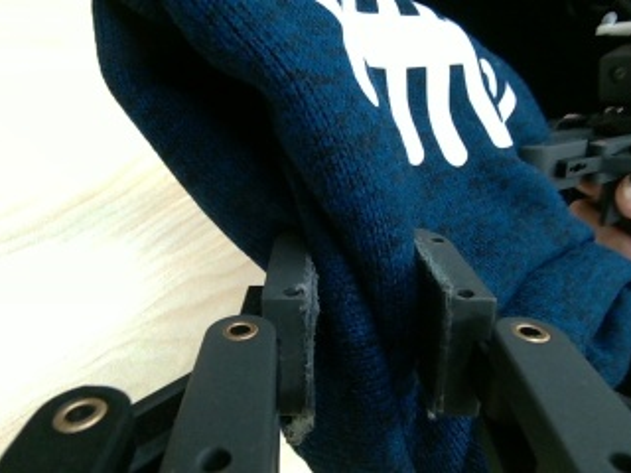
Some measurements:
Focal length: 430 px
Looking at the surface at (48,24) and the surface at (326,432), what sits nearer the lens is the surface at (326,432).
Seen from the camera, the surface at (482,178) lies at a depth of 6.8 in.
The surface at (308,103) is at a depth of 3.1 in.
